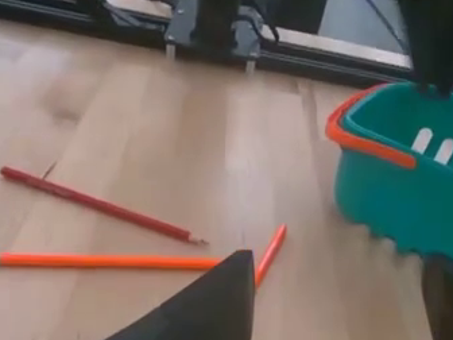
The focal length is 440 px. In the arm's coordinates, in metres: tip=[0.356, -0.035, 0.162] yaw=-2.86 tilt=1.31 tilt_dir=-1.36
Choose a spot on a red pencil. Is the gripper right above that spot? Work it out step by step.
Red pencil: at (12, 174)
Spot straight below the gripper: below the picture
Gap right in the picture ≈ -0.198 m
Gap up in the picture ≈ 0.216 m
Picture right, in the arm's axes = (cos(yaw), sin(yaw)) = (cos(-2.86), sin(-2.86)) = (-0.961, -0.278)
Picture up, in the arm's axes = (-sin(yaw), cos(yaw)) = (0.278, -0.961)
Move = gap right × picture right + gap up × picture up = -0.198 × (-0.961, -0.278) + 0.216 × (0.278, -0.961) = (0.250, -0.153) m
Goal = tip + move = (0.356, -0.035) + (0.250, -0.153) = (0.606, -0.188) m
Distance to move = √(0.250² + (-0.153)²) = 0.293 m
Lined up (within 0.02 m)? 0.293 ≥ 0.02, so no
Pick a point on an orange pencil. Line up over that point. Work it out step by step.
Orange pencil: at (10, 259)
Spot straight below the gripper: below the picture
Gap right in the picture ≈ -0.160 m
Gap up in the picture ≈ 0.135 m
Picture right, in the arm's axes = (cos(yaw), sin(yaw)) = (cos(-2.86), sin(-2.86)) = (-0.961, -0.278)
Picture up, in the arm's axes = (-sin(yaw), cos(yaw)) = (0.278, -0.961)
Move = gap right × picture right + gap up × picture up = -0.160 × (-0.961, -0.278) + 0.135 × (0.278, -0.961) = (0.191, -0.085) m
Goal = tip + move = (0.356, -0.035) + (0.191, -0.085) = (0.547, -0.120) m
Distance to move = √(0.191² + (-0.085)²) = 0.209 m
Lined up already (within 0.02 m)? 0.209 ≥ 0.02, so no
